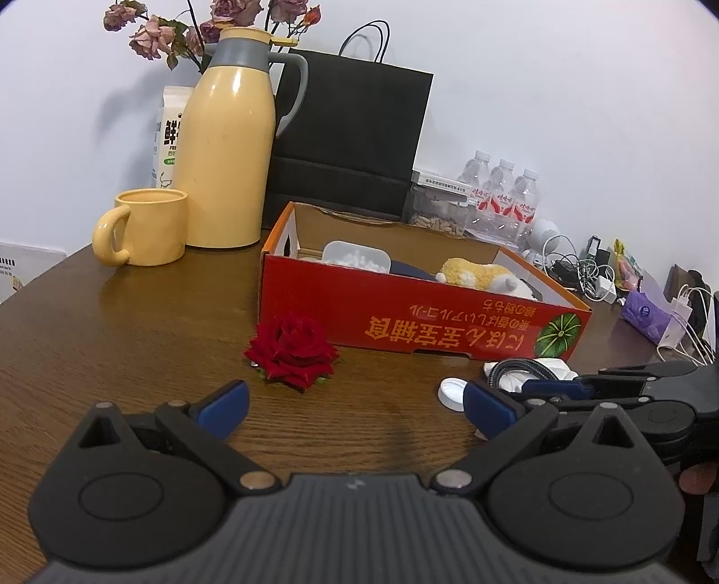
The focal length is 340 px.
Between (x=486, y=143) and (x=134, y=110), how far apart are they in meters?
0.775

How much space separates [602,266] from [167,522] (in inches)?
36.60

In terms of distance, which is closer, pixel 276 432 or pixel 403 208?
pixel 276 432

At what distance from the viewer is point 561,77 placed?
1.813 ft

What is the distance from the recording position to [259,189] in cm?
43.6

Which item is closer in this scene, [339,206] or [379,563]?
[379,563]

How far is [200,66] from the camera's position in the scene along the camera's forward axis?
413 mm

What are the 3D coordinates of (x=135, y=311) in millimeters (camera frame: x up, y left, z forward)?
(-10, 197, 251)

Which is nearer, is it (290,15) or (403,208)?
(290,15)

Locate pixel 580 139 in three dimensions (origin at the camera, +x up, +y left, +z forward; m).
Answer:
(0.396, -0.549, 0.620)

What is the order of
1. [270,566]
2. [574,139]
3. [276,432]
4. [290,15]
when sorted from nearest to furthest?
[270,566]
[276,432]
[290,15]
[574,139]

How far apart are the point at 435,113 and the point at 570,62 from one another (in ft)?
1.347

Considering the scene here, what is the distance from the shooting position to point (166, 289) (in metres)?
0.299

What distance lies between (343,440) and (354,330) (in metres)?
0.102

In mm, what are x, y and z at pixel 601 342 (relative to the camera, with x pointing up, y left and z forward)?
(-66, -376, 414)

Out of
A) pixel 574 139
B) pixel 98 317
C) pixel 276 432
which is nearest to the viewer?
pixel 276 432

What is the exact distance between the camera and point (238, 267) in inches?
14.93

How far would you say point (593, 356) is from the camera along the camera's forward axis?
36.4cm

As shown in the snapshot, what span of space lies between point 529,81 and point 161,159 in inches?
29.79

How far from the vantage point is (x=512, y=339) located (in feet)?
0.953

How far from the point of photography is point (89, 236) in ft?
2.047

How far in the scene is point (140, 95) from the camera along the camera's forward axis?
51.1 cm

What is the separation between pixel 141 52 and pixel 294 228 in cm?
37.8
